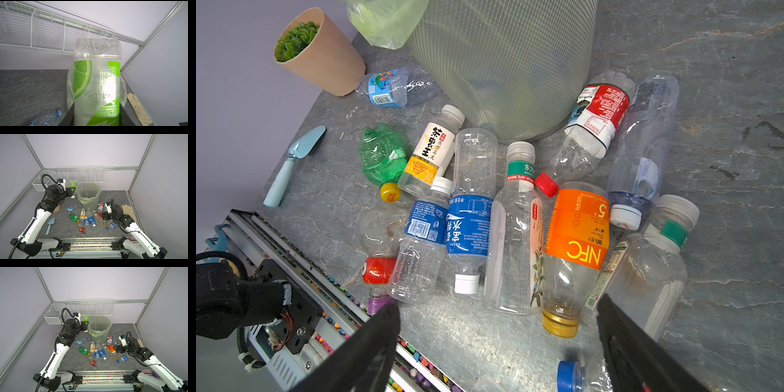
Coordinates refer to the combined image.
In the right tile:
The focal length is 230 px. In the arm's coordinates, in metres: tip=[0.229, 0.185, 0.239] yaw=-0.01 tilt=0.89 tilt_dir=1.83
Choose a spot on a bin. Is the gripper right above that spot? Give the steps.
Bin: at (504, 53)
Spot straight below the gripper: (550, 293)
Gap right in the picture ~ -0.009 m
Gap up in the picture ~ 0.194 m
Picture right, in the arm's axes = (cos(yaw), sin(yaw)) = (cos(-0.01), sin(-0.01)) = (1.000, -0.010)
Picture up, in the arm's axes = (-sin(yaw), cos(yaw)) = (0.010, 1.000)
Move = gap right * picture right + gap up * picture up = -0.009 * (1.000, -0.010) + 0.194 * (0.010, 1.000) = (-0.007, 0.194) m
Target = tip + move = (0.229, 0.185) + (-0.007, 0.194) = (0.222, 0.379) m
Distance to move = sqrt((-0.007)**2 + 0.194**2) = 0.194 m
Lined up (within 0.02 m)? 0.194 >= 0.02, so no
